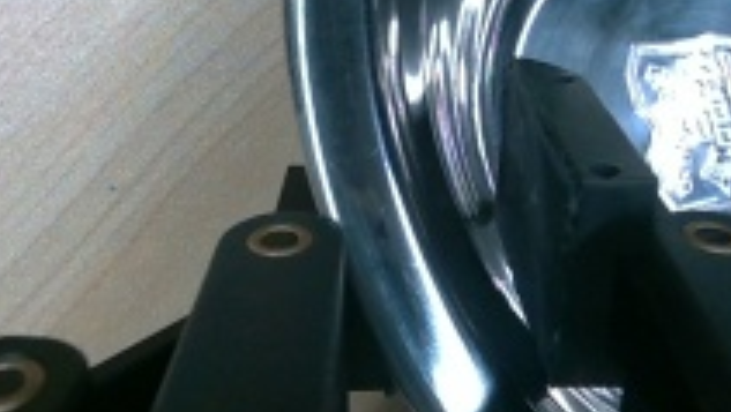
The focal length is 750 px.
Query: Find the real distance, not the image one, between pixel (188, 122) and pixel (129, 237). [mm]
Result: 18 millimetres
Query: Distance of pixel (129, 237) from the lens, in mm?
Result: 108 millimetres
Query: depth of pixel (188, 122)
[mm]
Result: 111 millimetres
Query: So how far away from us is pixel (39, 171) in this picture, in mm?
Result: 108 millimetres
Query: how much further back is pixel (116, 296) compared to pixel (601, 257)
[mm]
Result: 28 millimetres
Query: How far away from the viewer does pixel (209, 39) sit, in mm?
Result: 113 millimetres
